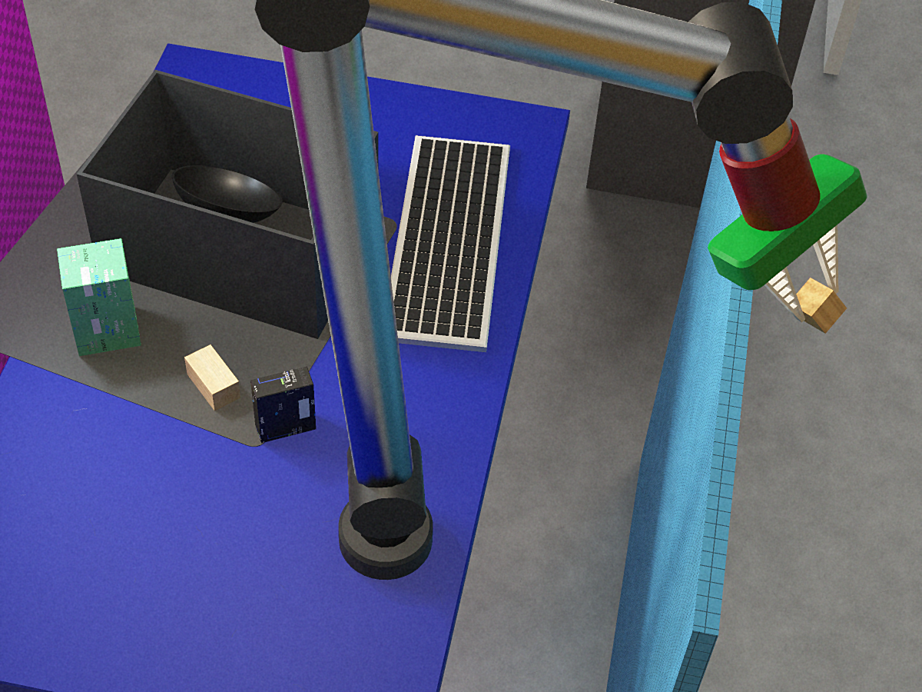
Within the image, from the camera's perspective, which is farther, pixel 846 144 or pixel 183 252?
pixel 846 144

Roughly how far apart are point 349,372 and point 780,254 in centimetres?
40.0

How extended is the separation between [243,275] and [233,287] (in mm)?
30

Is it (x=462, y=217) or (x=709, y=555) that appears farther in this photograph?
(x=462, y=217)

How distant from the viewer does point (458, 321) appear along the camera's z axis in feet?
6.019

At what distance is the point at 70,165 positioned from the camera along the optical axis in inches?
123.41

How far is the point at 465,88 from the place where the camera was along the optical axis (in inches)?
131.55

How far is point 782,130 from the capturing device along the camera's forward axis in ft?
4.065

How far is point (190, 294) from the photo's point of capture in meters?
1.851

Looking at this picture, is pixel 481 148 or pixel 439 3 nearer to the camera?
pixel 439 3

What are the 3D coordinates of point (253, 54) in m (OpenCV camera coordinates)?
(-0.468, -0.659, 3.383)

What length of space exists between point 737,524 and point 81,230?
1299 mm

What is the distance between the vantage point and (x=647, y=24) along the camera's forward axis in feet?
3.783

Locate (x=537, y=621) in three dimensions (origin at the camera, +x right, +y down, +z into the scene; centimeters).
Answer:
(12.8, 46.1, 250.5)

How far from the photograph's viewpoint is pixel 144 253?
182.1cm

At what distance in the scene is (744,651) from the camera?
2.486 meters

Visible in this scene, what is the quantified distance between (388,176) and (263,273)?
31.3 centimetres

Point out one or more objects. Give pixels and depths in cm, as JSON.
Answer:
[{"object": "box", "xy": [98, 297], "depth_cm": 172.6}, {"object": "keyboard", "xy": [449, 243], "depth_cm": 191.9}]
